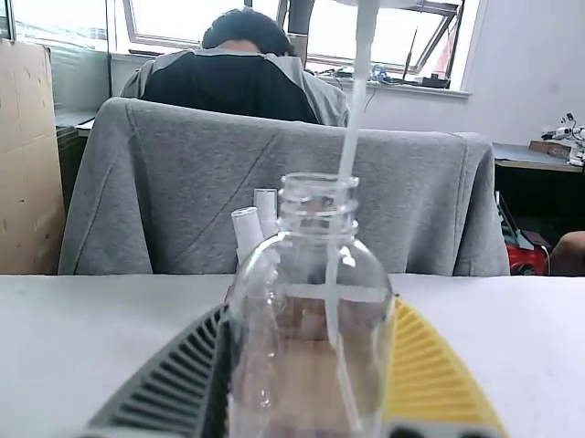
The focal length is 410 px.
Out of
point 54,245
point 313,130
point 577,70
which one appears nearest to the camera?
point 313,130

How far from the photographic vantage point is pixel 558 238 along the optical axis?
65.59 inches

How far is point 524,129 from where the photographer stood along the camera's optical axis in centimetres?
213.5

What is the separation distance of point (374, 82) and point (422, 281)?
5.638ft

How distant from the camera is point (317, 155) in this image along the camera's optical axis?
1.447 ft

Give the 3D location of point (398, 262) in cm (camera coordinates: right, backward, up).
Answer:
(13.2, -51.9, -5.4)

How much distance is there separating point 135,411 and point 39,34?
126.7 cm

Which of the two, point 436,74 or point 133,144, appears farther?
point 436,74

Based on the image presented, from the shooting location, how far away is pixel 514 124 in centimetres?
212.7

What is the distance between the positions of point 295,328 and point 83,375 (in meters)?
0.283

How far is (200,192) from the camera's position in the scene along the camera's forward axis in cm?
44.6

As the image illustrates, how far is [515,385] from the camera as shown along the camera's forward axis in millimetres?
349

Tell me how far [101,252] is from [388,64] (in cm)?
202.1

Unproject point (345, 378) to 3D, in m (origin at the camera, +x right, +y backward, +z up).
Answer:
(0.012, -0.099, -0.038)

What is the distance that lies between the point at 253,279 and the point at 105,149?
0.390 metres

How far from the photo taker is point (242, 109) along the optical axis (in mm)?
670

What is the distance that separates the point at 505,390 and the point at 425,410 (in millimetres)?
318

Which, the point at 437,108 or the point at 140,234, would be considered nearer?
the point at 140,234

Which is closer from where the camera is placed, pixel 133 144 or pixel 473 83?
pixel 133 144

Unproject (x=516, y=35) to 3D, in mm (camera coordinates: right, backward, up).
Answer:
(1080, -2000, 895)

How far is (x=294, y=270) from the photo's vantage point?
0.334 ft

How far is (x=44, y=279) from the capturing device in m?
0.437

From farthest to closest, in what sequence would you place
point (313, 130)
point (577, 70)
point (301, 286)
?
point (577, 70) → point (313, 130) → point (301, 286)
